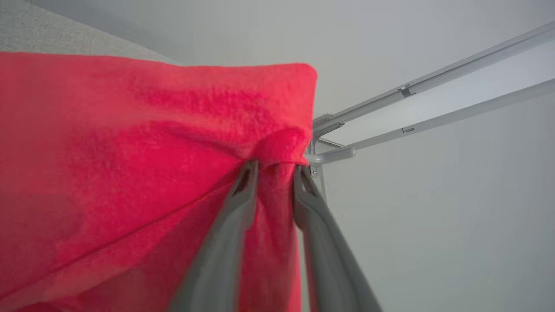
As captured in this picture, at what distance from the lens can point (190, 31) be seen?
0.460m

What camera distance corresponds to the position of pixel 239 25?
0.453m

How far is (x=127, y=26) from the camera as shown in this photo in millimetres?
424

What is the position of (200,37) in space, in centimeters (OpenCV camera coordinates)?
(-17.2, -26.4, 47.7)

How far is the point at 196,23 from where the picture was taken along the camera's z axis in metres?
0.445

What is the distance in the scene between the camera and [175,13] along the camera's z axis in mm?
425

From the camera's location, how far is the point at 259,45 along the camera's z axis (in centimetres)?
49.8

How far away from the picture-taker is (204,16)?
16.95 inches

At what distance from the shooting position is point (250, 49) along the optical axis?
510 millimetres

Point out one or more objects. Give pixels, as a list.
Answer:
- garment [129,152]
